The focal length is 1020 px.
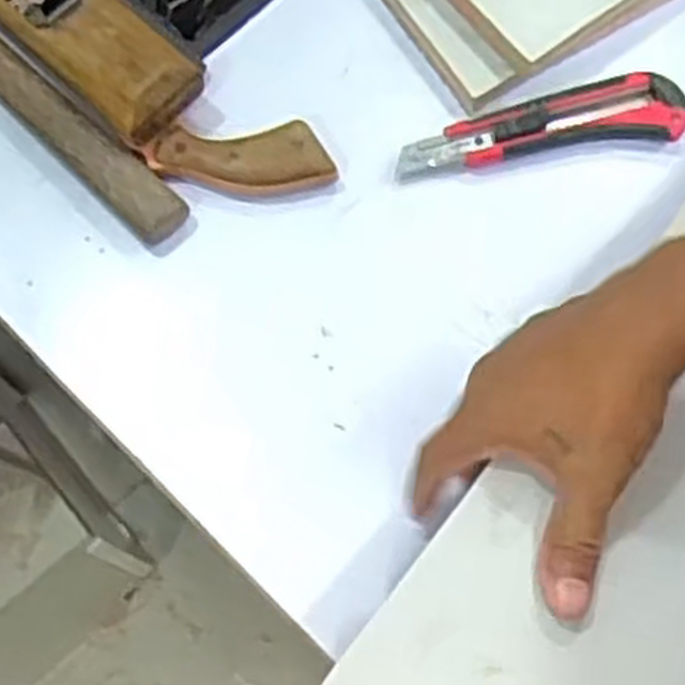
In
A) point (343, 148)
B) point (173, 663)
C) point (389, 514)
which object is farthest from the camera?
point (173, 663)

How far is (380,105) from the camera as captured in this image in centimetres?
61.3

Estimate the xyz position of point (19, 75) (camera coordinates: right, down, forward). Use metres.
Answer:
(-0.193, -0.159, 0.594)

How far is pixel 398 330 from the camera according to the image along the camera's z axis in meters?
0.579

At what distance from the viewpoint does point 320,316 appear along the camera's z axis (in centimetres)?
58.0

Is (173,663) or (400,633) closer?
(400,633)

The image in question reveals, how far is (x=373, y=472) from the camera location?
55.2 cm

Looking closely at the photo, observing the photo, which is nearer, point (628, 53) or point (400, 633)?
point (400, 633)

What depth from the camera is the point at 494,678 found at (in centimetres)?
43.8

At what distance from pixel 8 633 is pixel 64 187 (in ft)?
2.737

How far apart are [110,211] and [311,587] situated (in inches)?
9.57

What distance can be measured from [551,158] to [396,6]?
136 mm

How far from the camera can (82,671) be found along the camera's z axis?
1.289m

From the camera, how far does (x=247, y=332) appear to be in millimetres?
578

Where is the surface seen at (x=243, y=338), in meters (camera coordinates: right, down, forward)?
(-0.056, -0.003, 0.576)

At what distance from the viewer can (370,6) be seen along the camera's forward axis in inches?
24.84

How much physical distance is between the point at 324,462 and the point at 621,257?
210 millimetres

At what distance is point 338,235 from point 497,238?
93 millimetres

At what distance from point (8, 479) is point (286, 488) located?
0.353 metres

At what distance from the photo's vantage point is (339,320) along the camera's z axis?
0.580 metres

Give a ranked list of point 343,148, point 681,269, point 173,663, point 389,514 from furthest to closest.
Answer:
point 173,663, point 343,148, point 389,514, point 681,269

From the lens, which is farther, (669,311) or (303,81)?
(303,81)

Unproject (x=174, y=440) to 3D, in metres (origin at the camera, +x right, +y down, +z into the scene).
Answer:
(-0.092, 0.053, 0.556)
